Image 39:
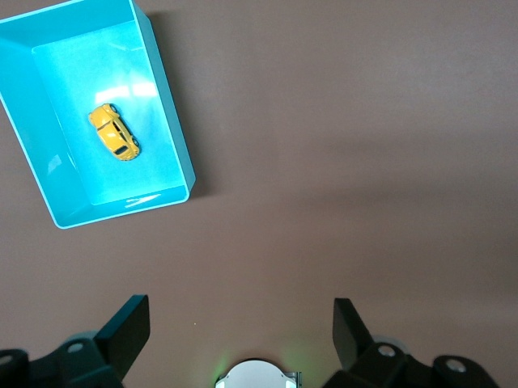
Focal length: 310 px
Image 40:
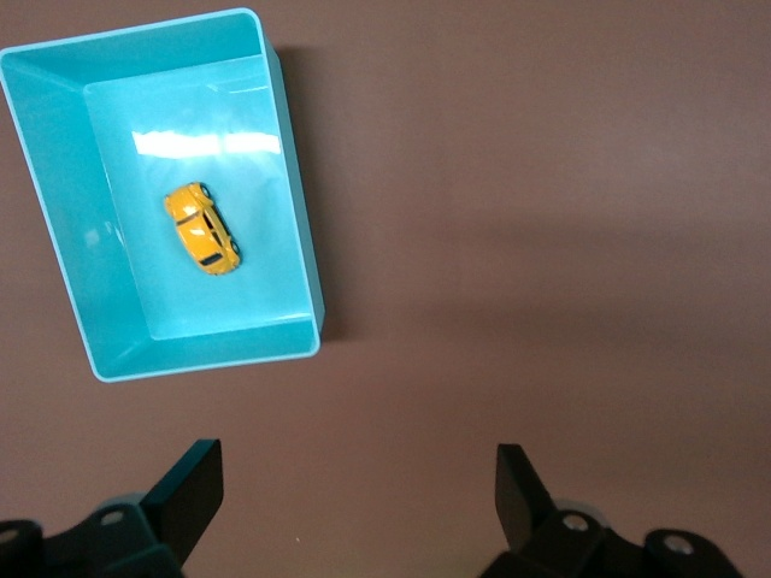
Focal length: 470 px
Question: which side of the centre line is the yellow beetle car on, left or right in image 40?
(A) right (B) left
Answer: B

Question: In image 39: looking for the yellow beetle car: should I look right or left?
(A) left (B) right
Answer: A

